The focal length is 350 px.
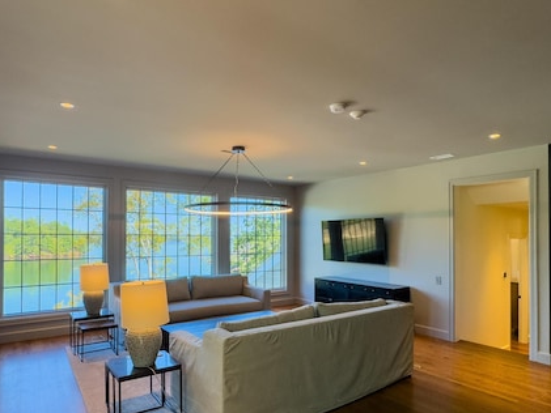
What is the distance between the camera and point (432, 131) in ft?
13.5

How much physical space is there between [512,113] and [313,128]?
1850 millimetres

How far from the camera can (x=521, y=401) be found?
3.49m

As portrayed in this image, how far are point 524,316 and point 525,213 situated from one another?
75.7 inches

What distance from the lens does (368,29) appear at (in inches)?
83.4

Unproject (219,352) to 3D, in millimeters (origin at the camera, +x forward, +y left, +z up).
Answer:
(2581, 435, -1107)

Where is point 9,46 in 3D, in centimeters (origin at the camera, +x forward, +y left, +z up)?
(218, 168, 100)

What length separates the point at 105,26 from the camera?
201 cm

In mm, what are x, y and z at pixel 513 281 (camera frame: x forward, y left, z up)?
(6796, -4345, -1415)

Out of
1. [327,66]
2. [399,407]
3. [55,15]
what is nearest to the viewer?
[55,15]

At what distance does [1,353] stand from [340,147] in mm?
5301

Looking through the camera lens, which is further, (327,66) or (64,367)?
(64,367)

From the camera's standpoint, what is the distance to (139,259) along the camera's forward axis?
6160 mm

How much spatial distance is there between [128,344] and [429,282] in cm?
477

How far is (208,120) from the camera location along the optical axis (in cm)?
362

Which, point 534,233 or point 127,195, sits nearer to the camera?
point 534,233

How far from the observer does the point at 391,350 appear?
12.3ft

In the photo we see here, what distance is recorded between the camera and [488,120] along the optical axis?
3.77m

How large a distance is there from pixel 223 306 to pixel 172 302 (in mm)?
820

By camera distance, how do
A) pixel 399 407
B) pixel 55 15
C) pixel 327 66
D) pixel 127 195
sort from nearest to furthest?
pixel 55 15 < pixel 327 66 < pixel 399 407 < pixel 127 195

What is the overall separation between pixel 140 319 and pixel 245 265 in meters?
4.91

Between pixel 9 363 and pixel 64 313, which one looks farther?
pixel 64 313

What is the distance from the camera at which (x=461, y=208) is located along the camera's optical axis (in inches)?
225
